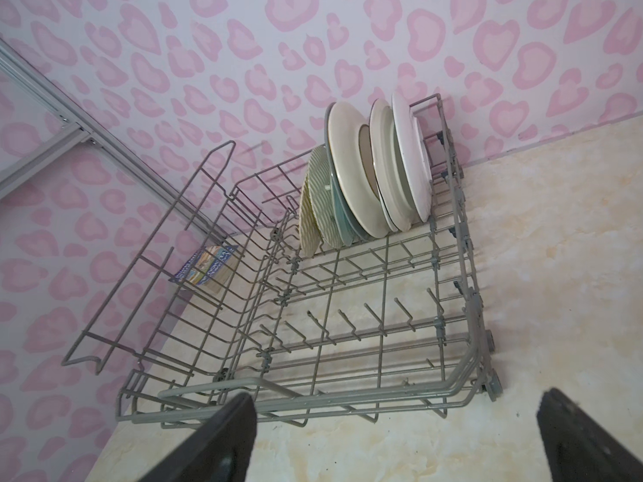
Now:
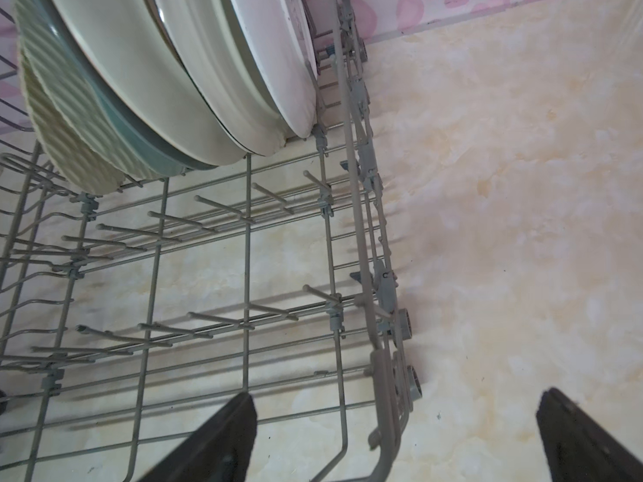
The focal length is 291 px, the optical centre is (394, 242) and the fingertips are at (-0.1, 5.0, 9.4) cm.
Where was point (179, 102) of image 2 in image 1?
[366, 204]
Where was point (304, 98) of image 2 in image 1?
[426, 200]
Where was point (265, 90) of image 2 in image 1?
[409, 195]
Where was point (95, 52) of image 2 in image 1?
[342, 181]
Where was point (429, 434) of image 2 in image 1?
[510, 427]
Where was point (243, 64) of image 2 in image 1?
[401, 184]
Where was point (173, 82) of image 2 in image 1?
[366, 194]
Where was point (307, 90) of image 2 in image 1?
[427, 195]
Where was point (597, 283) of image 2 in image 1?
out of view
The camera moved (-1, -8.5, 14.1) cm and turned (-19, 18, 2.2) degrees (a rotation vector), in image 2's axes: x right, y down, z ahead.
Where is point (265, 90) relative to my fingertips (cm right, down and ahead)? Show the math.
Match in image 1: (409, 195)
Lens distortion: small
Without the rotation = (409, 195) rotated by (19, -18, -2.2) degrees = (307, 83)
Shift in x = 307 - 265 = 42 px
Pixels from centre = 307 - 394 = -87 px
Depth = (focal length * move right - pixels from centre * move ahead) / shift = (291 * (-1) - (-87) * 14.1) / 42 = (-291 - (-1226.7)) / 42 = 935.7 / 42 = 22.3 cm
Right of the camera ≈ -10.0 cm
Down from the camera ≈ -11.1 cm
From the fingertips = (right, down, depth) - fingertips = (-10.0, -11.1, 22.3) - (-0.1, 5.0, 9.4) = (-9.9, -16.1, 12.9) cm
Between the fingers? no
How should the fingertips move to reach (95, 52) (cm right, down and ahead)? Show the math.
Match in image 1: (342, 181)
Lens distortion: small
Without the rotation = (342, 181) rotated by (19, -18, -2.2) degrees = (215, 56)
Shift in x = 215 - 95 = 120 px
Pixels from centre = 215 - 394 = -179 px
Depth = (focal length * move right - pixels from centre * move ahead) / shift = (291 * (-1) - (-179) * 14.1) / 120 = (-291 - (-2523.9)) / 120 = 2232.9 / 120 = 18.6 cm
Right of the camera ≈ -19.2 cm
Down from the camera ≈ -11.4 cm
From the fingertips = (right, down, depth) - fingertips = (-19.2, -11.4, 18.6) - (-0.1, 5.0, 9.4) = (-19.1, -16.4, 9.2) cm
Between the fingers? no
